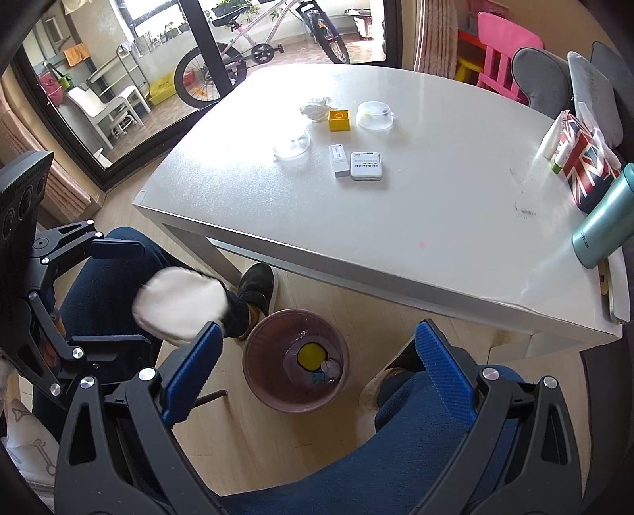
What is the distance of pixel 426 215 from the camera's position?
0.835 feet

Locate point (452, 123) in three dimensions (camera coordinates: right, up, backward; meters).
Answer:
(0.233, 0.231, -0.325)

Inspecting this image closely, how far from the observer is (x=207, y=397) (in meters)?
0.532

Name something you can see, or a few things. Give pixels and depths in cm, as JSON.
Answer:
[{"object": "bin", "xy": [295, 361], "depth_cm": 60.2}]

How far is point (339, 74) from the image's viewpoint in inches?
17.92

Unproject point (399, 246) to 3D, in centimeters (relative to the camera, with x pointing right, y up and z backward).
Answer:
(8.6, 1.2, -24.3)

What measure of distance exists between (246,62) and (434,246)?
1680 mm

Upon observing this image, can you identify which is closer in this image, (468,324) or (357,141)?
(357,141)

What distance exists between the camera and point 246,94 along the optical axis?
0.476 metres

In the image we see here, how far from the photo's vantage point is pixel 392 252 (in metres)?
0.242

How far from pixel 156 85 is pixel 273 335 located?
10.130ft

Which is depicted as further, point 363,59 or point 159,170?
point 363,59

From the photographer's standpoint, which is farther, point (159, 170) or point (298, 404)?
point (298, 404)

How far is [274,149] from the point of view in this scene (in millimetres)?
344

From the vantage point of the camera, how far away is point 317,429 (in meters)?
0.536

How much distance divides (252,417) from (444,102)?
902 millimetres

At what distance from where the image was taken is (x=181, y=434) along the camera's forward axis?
21.91 inches

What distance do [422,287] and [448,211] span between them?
0.322 ft
